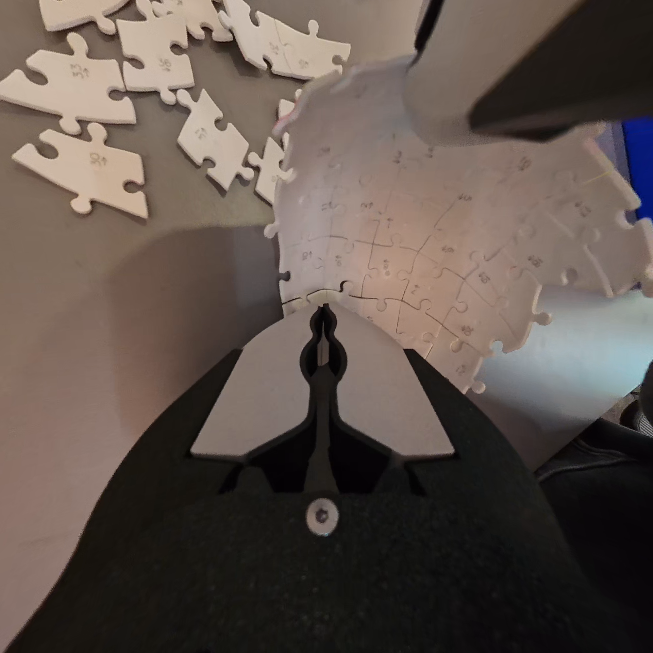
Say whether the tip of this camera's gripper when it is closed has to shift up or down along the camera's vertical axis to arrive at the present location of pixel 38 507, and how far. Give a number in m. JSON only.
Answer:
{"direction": "down", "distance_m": 0.075}

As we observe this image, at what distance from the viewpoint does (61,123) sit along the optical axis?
0.100 metres

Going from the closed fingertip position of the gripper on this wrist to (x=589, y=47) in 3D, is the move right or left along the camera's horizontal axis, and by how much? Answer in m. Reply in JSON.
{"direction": "right", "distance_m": 0.025}

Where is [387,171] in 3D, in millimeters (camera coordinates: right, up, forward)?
(24, 61, 108)

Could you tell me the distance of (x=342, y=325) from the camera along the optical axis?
108 millimetres

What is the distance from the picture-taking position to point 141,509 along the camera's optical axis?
0.054 metres

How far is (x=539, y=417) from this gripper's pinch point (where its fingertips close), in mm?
240

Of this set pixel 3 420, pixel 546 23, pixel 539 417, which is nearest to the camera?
pixel 546 23

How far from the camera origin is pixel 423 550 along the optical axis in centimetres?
4.5

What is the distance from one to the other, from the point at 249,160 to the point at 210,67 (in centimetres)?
4.3

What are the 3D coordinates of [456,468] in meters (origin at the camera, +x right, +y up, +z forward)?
(0.029, -0.031, 0.060)

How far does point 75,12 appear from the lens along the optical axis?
102 mm

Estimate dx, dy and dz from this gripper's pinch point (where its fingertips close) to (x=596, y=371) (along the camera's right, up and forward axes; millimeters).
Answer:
(297, -59, 157)

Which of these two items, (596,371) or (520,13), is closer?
(520,13)

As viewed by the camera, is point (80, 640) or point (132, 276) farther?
point (132, 276)

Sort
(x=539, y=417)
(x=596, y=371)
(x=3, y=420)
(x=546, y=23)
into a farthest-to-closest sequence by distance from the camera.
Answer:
(x=596, y=371), (x=539, y=417), (x=3, y=420), (x=546, y=23)

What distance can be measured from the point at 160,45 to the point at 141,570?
0.177m

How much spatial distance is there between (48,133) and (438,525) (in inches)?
6.53

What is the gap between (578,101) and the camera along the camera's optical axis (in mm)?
28

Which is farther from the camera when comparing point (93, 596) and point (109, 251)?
point (109, 251)

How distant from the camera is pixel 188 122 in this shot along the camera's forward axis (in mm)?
119

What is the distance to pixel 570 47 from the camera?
26mm

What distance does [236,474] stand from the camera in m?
0.060

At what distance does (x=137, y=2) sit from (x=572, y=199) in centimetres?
18.0

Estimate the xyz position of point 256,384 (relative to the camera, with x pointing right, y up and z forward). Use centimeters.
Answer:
(-2.1, -1.7, 8.2)

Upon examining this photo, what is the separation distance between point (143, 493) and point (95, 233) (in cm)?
10.1

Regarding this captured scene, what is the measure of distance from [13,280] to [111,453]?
0.235ft
